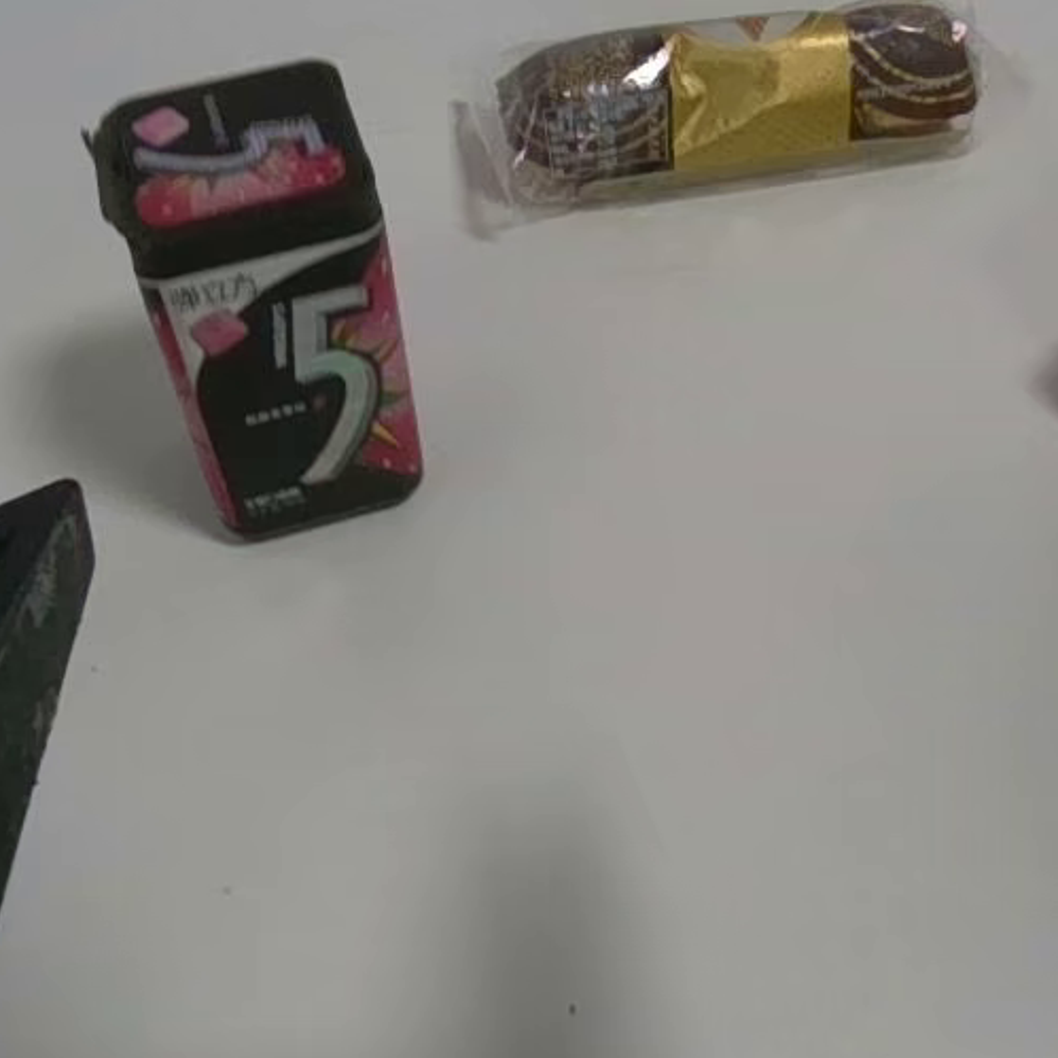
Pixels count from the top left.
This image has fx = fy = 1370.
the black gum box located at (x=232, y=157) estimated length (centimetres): 8.3
